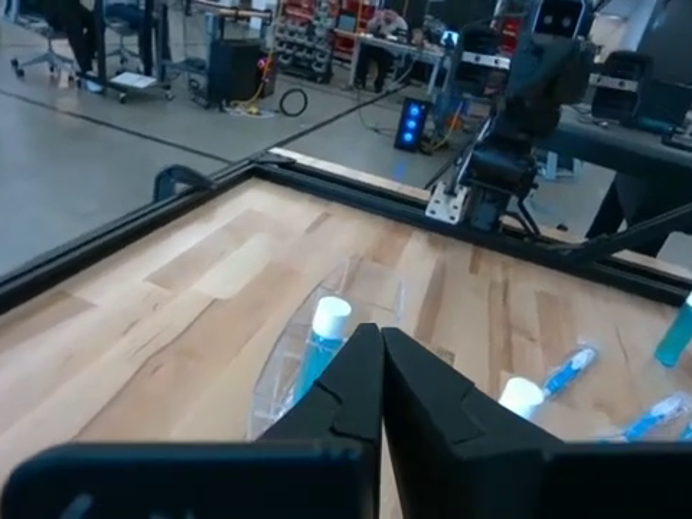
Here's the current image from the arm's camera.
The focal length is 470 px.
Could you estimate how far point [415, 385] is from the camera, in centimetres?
8 cm
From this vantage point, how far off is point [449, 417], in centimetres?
6 cm
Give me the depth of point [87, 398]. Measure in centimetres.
28 cm
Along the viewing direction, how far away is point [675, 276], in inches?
25 in
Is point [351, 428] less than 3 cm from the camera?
no
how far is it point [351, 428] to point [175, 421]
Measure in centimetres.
25 cm
